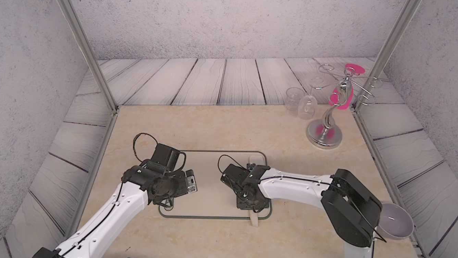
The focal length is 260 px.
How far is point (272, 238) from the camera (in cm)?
84.4
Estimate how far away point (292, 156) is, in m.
1.060
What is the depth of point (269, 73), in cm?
114.0
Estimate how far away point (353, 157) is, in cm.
105.3
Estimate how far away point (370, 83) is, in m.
1.141
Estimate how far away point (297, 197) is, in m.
0.573
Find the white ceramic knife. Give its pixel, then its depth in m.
(254, 217), 0.866 m
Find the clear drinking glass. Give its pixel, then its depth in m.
(292, 94), 1.219 m
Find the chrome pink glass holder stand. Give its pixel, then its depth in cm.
(320, 134), 111.8 cm
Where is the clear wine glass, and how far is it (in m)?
(307, 105), 1.037 m
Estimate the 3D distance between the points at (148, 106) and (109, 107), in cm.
18.5
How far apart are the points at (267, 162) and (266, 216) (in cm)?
22.2
